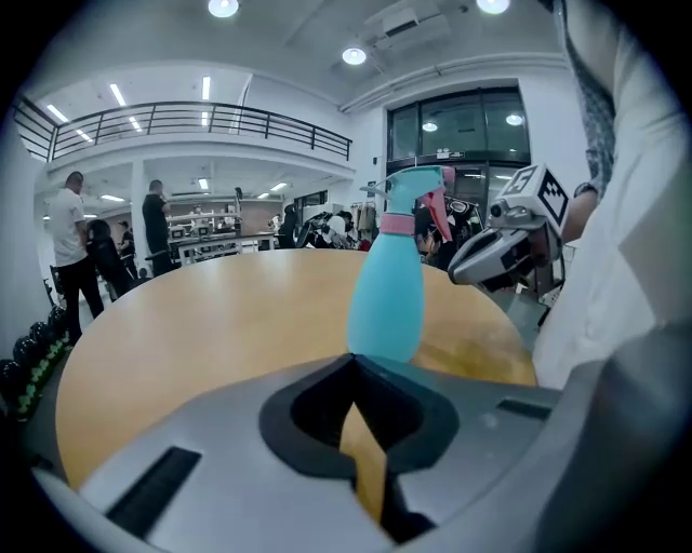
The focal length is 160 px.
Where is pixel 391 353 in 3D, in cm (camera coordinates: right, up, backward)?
(3.5, -6.3, -12.2)

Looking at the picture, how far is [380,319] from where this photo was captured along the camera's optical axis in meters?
0.118

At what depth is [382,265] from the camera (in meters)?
0.117

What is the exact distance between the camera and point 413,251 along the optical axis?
0.118 meters

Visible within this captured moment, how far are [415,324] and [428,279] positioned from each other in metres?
0.348

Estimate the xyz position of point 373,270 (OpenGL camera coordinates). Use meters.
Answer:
(0.019, 0.004, -0.120)

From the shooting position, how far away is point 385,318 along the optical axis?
11.7 cm

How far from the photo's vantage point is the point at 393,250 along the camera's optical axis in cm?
11.6

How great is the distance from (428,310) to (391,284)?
190 millimetres

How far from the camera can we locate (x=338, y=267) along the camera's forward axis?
519 millimetres

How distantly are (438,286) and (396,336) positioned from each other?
0.313m

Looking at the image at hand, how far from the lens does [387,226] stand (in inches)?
4.71

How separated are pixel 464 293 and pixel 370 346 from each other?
329 mm

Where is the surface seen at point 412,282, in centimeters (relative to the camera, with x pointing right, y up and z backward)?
(4.8, -0.5, -11.7)

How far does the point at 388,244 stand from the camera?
0.118 metres

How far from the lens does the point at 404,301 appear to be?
0.116m

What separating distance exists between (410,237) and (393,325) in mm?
68
